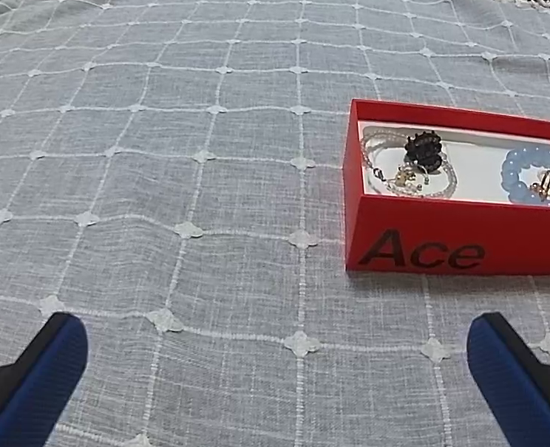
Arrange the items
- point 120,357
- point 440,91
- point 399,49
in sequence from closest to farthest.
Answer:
point 120,357, point 440,91, point 399,49

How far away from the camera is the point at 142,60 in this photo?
1.432 feet

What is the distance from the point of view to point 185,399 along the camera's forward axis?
0.202 meters

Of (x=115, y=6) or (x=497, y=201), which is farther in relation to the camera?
(x=115, y=6)

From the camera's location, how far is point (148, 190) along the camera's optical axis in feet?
0.989

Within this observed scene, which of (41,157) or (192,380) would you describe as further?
(41,157)

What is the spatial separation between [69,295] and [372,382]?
17.0 cm

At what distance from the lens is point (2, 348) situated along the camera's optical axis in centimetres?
21.4

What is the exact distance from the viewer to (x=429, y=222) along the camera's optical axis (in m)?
0.224

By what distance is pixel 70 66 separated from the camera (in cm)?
43.4

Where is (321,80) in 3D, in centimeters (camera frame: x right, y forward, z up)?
(4.3, 40.1, 13.0)

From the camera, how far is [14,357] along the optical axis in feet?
0.691

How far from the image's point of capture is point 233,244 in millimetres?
271

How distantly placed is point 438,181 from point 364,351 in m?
0.110

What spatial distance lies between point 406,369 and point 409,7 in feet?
1.732

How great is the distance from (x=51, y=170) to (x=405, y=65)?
34.6 cm

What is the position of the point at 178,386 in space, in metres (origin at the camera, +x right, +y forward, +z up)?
(-0.046, 0.206, -0.078)
